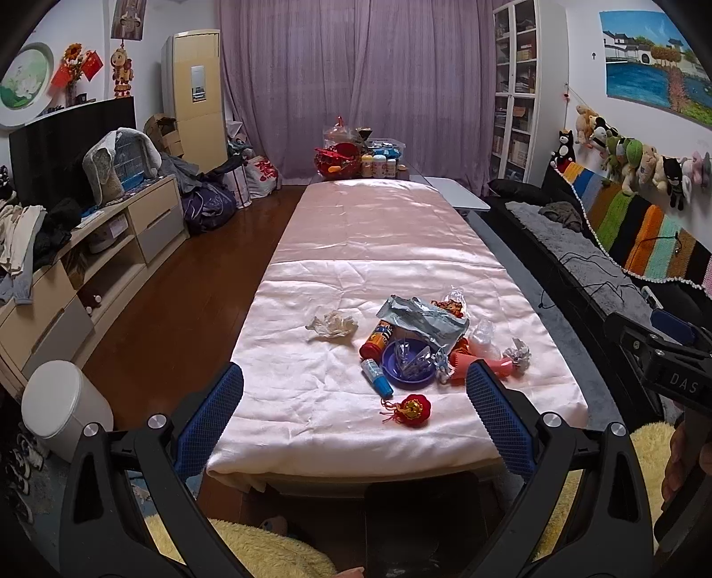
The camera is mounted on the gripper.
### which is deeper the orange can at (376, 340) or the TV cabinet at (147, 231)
TV cabinet

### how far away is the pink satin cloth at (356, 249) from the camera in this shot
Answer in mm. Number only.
625

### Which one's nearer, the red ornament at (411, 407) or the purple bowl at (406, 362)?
red ornament

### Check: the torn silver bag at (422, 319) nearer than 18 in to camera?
yes

